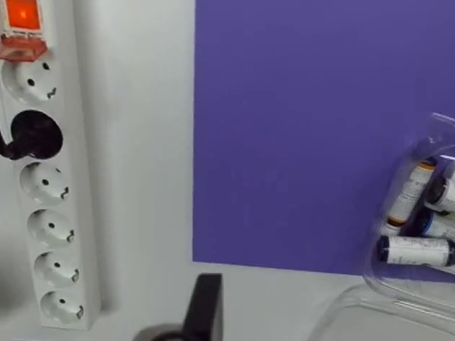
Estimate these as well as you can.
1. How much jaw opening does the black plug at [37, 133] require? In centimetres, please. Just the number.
3.7
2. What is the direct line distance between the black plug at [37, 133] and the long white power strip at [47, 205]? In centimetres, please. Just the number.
6.7
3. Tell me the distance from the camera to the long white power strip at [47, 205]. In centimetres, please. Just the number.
44.1
